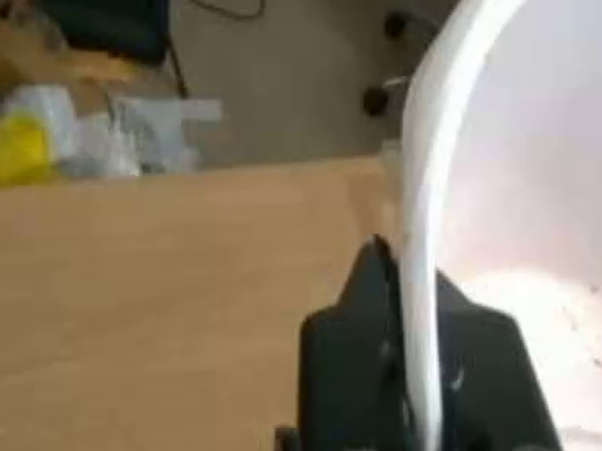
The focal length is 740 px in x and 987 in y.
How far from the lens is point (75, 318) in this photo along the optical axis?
60.6cm

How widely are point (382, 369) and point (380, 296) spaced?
0.018 metres

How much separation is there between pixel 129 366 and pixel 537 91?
459 mm

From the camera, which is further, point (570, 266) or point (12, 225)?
point (12, 225)

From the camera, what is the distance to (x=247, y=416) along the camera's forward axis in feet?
1.939

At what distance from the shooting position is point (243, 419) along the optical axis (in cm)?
58.9

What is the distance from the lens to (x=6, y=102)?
1665mm

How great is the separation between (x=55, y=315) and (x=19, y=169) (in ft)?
2.765

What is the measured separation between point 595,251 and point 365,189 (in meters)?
0.561

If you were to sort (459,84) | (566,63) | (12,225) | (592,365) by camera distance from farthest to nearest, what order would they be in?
1. (12,225)
2. (592,365)
3. (566,63)
4. (459,84)

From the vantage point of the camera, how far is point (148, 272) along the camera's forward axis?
2.138 feet

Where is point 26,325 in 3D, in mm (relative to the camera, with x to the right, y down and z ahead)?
(-217, 60, 592)

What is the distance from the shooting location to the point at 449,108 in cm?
13.8

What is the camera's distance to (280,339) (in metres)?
0.644

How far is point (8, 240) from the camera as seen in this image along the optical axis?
63.6cm

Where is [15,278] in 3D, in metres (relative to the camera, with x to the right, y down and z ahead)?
(-0.233, 0.033, 0.615)

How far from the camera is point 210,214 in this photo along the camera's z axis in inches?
27.91

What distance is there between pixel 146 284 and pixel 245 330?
0.297 ft

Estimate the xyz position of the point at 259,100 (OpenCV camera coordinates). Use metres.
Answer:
(-0.116, -0.267, 2.159)

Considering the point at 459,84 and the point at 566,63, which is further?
the point at 566,63

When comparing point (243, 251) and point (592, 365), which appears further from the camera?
point (243, 251)

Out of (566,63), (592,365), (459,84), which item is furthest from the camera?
(592,365)

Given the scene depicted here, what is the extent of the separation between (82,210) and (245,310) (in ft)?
0.536
